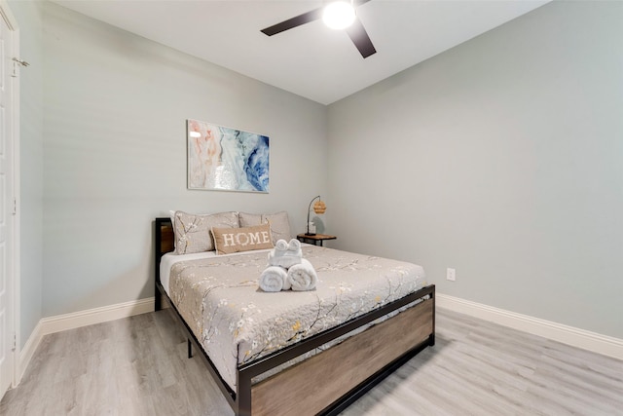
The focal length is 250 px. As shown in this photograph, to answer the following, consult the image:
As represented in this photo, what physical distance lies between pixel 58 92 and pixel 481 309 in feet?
14.2

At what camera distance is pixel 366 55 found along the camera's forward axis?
2.20 metres

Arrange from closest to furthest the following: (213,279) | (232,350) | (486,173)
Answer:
(232,350) → (213,279) → (486,173)

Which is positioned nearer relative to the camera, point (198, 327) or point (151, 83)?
point (198, 327)

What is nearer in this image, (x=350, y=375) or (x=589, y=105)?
(x=350, y=375)

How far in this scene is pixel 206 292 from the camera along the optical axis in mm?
1443

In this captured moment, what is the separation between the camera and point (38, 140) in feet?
6.63

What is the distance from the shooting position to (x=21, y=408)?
4.40 feet

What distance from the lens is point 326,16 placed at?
1723 millimetres

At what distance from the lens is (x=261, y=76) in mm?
3338

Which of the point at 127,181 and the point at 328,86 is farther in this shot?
the point at 328,86

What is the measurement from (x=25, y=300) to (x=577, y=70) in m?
4.43

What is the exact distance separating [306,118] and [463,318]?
3299mm

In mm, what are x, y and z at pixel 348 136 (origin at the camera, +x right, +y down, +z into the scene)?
(572, -1085, 3893)

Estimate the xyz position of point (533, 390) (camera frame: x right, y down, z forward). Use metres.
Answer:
(1.33, 1.09, 1.52)

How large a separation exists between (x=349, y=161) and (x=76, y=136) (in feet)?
10.2

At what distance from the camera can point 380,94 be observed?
11.3 ft

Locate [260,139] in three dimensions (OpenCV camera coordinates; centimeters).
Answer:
(-69, -91, 342)

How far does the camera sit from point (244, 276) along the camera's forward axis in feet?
5.57

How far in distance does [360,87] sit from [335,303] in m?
3.21

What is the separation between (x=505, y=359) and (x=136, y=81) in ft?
13.1

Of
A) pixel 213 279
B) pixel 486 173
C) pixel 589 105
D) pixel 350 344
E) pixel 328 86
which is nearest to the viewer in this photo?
pixel 350 344

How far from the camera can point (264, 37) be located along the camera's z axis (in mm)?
2570
